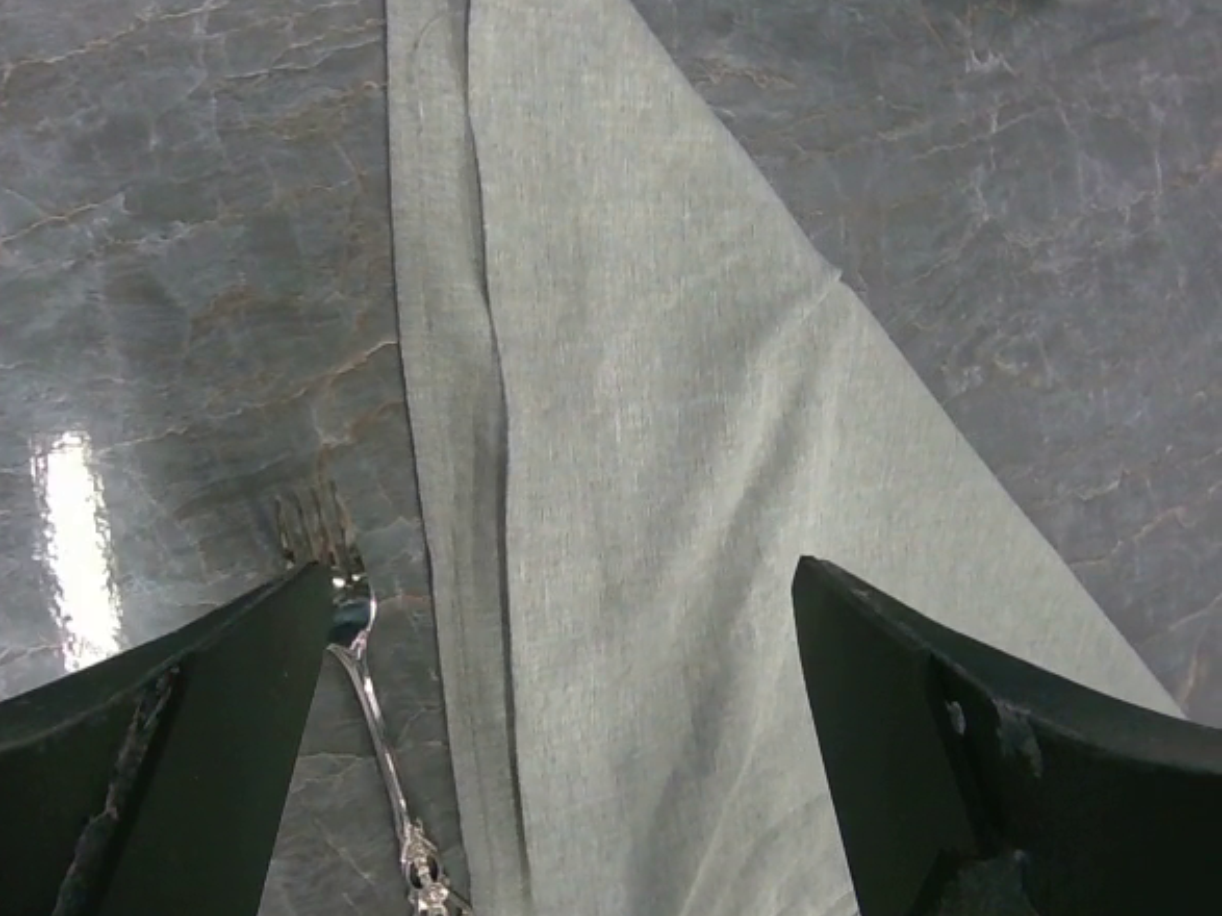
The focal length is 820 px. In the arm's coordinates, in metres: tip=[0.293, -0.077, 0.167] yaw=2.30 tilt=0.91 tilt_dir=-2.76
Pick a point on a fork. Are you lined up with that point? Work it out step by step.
Fork: at (313, 527)
Where the gripper would land if it went straight down: (388, 511)
Offset right in the image ≈ -0.027 m
Offset up in the image ≈ -0.004 m
Image right, in the arm's axes = (cos(yaw), sin(yaw)) = (cos(2.30), sin(2.30)) = (-0.666, 0.746)
Image up, in the arm's axes = (-sin(yaw), cos(yaw)) = (-0.746, -0.666)
Move = offset right × image right + offset up × image up = -0.027 × (-0.666, 0.746) + (-0.004) × (-0.746, -0.666) = (0.021, -0.017) m
Target = tip + move = (0.293, -0.077) + (0.021, -0.017) = (0.314, -0.094) m
Length of the move = √(0.021² + (-0.017)²) = 0.027 m
Lined up (within 0.02 m)? 0.027 ≥ 0.02, so no
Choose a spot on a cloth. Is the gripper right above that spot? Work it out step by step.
Cloth: at (660, 406)
Where the gripper would land if it went straight down: (388, 511)
Offset right in the image ≈ 0.111 m
Offset up in the image ≈ 0.039 m
Image right, in the arm's axes = (cos(yaw), sin(yaw)) = (cos(2.30), sin(2.30)) = (-0.666, 0.746)
Image up, in the arm's axes = (-sin(yaw), cos(yaw)) = (-0.746, -0.666)
Move = offset right × image right + offset up × image up = 0.111 × (-0.666, 0.746) + 0.039 × (-0.746, -0.666) = (-0.103, 0.057) m
Target = tip + move = (0.293, -0.077) + (-0.103, 0.057) = (0.190, -0.020) m
Length of the move = √((-0.103)² + 0.057²) = 0.118 m
Lined up (within 0.02 m)? 0.118 ≥ 0.02, so no
